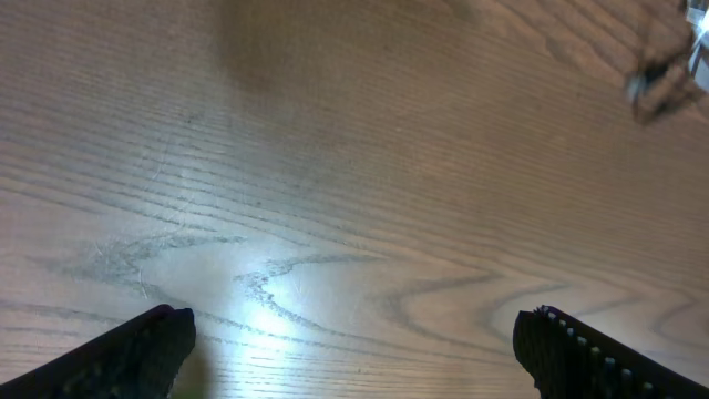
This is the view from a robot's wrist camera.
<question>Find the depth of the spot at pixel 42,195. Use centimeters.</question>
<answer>20.9</answer>
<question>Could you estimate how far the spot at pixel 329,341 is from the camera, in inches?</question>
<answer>11.6</answer>
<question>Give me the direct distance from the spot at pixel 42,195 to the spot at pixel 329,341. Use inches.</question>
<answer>8.6</answer>
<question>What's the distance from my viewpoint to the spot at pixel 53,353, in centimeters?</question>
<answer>23.8</answer>
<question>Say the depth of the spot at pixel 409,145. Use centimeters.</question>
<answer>26.1</answer>
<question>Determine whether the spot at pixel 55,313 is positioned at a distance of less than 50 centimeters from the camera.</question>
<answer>yes</answer>
